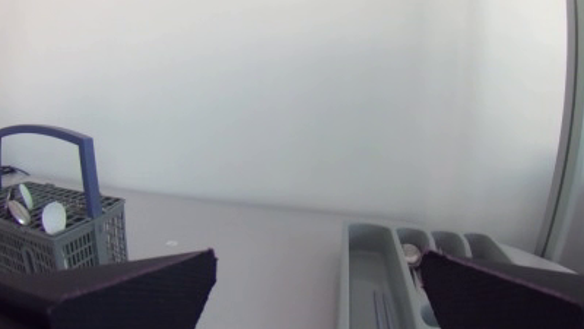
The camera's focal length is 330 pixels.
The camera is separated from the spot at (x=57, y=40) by 31.0 in.
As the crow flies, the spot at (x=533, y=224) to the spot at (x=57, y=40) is 61.2 in.
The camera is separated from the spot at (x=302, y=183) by 32.0 in.
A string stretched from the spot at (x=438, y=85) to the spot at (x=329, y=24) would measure 12.1 in.
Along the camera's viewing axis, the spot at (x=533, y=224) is 31.1 in out.
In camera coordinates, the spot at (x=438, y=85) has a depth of 29.5 in.
